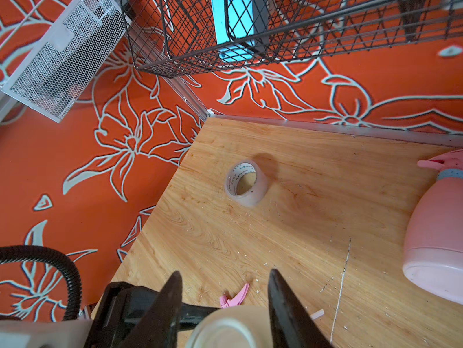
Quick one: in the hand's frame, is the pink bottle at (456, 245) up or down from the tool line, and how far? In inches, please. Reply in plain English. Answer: For the arm to point straight at the pink bottle at (456, 245), its up/down shift in the gripper's frame is 2.5 in down.
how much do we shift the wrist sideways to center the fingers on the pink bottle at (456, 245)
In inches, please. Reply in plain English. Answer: The horizontal offset in the image from the tool tip to the pink bottle at (456, 245) is 9.1 in right.
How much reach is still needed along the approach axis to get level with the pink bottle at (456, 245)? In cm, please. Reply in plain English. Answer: The approach-axis offset between the TCP and the pink bottle at (456, 245) is 8.2 cm.
